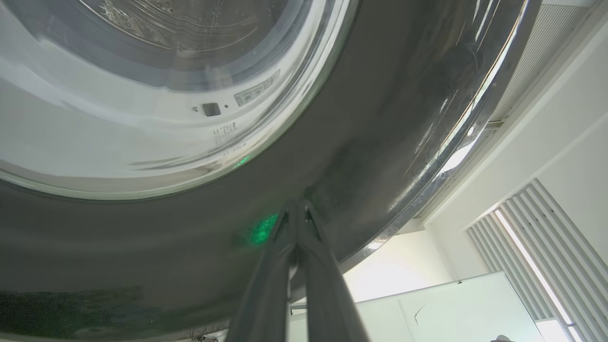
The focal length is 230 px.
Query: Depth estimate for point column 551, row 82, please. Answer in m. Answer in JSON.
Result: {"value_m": 1.4}
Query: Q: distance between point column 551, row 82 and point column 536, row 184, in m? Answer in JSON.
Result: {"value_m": 0.7}
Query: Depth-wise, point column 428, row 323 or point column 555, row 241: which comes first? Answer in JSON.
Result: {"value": "point column 428, row 323"}
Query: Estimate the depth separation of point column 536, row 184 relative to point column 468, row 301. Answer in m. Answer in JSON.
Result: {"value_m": 0.4}
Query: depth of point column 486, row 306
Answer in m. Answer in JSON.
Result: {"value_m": 1.2}
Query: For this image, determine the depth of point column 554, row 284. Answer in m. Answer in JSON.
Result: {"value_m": 1.6}
